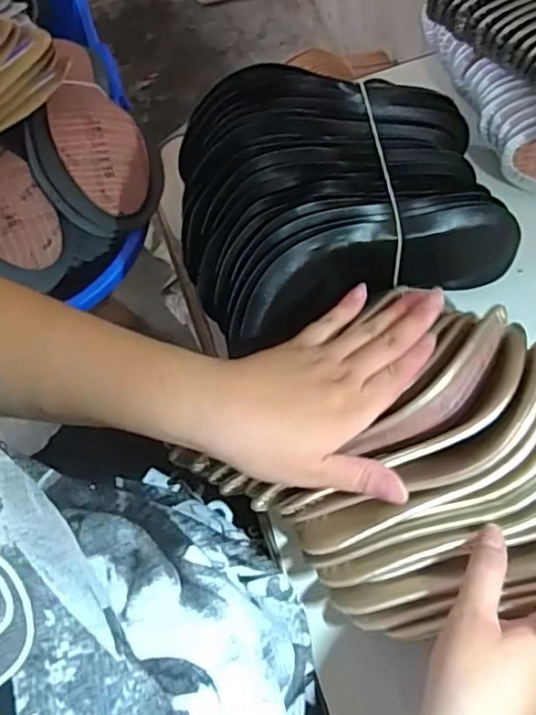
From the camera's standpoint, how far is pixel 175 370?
1.173 feet

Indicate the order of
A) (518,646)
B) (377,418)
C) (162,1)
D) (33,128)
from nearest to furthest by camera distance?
(518,646)
(377,418)
(33,128)
(162,1)

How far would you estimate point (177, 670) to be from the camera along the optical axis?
1.002 ft

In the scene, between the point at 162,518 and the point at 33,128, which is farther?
the point at 33,128

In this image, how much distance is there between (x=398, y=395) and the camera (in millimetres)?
385

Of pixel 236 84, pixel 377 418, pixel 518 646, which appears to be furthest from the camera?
pixel 236 84

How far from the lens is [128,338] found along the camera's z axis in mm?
372

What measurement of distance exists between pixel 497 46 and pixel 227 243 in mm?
259

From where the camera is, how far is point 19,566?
231mm

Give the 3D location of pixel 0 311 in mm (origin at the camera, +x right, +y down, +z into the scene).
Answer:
(-162, -30, 376)

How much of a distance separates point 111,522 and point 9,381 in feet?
0.325

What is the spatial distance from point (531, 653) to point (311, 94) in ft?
1.363

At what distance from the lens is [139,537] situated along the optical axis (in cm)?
32.8

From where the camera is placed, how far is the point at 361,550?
0.401 meters

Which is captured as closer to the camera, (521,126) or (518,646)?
(518,646)

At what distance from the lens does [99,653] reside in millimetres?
243

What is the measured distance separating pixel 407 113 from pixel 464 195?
9.7 cm

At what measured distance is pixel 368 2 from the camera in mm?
1215

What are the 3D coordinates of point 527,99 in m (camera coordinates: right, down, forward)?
(0.212, -0.212, 0.470)

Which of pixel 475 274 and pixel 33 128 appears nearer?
pixel 475 274

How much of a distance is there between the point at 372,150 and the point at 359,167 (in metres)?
0.022

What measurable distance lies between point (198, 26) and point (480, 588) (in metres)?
1.745

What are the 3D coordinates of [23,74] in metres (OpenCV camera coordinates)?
(-0.191, -0.224, 0.471)
